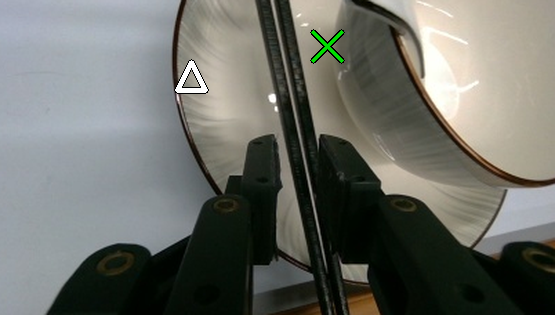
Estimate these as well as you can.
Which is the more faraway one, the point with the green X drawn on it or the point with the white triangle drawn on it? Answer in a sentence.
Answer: Comparing how far the point with the green X drawn on it and the point with the white triangle drawn on it are from the camera, the farther is the point with the green X drawn on it.
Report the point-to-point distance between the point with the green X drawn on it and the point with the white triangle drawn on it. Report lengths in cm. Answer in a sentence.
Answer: Measured in 3D, the distance from the point with the green X drawn on it to the point with the white triangle drawn on it is 7.9 centimeters.
